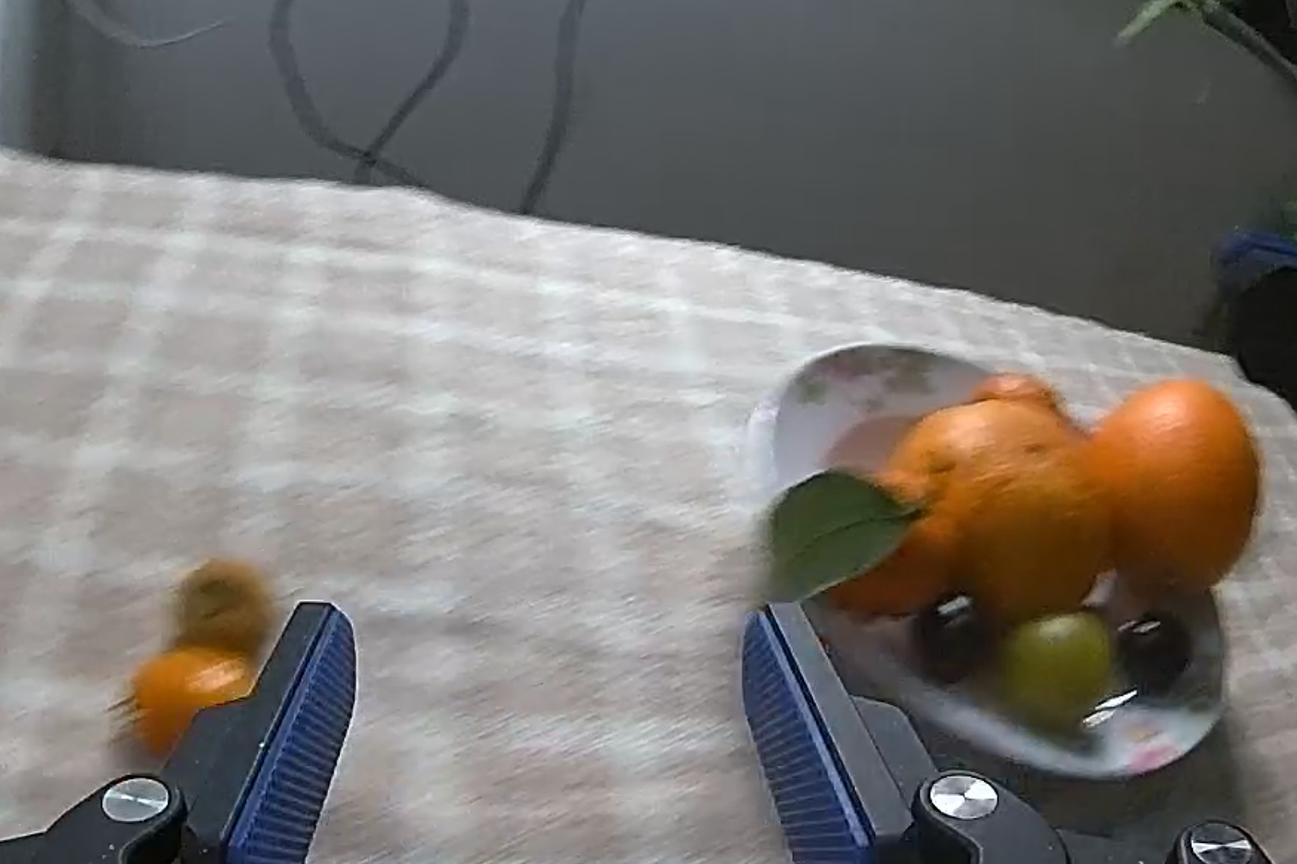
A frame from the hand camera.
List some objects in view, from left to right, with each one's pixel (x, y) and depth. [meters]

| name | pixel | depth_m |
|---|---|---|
| orange fruit | [168, 689] | 0.173 |
| green leaf | [830, 529] | 0.205 |
| white plate | [848, 407] | 0.299 |
| orange fruit | [916, 573] | 0.203 |
| orange fruit | [1018, 521] | 0.218 |
| green fruit | [1055, 668] | 0.200 |
| orange fruit | [1176, 465] | 0.228 |

